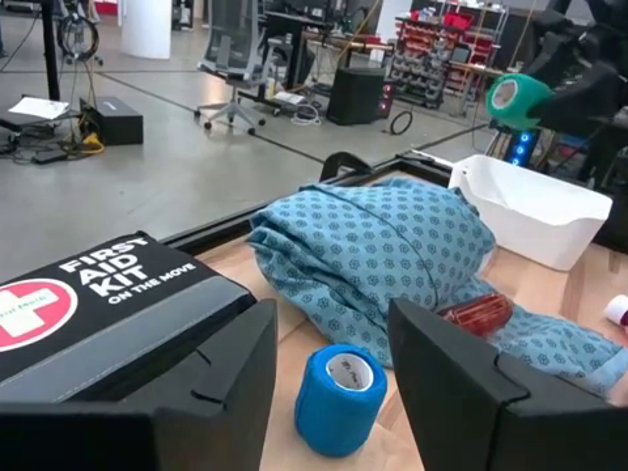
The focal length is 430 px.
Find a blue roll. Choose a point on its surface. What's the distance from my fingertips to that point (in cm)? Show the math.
Where the fingertips would meet: at (337, 313), depth ≈ 11.0 cm
Blue roll: at (342, 391), depth ≈ 23.5 cm
Forward = object depth − fingertip depth = 23.5 − 11.0 = 12.5 cm
Right of the fingertips ≈ 1.4 cm
Down from the fingertips ≈ 6.5 cm
Total distance = √(forward² + right² + down²) = √(12.5² + 1.4² + 6.5²) = 14.2 cm
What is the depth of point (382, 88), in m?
4.736
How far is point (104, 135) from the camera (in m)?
2.903
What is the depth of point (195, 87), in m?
4.912
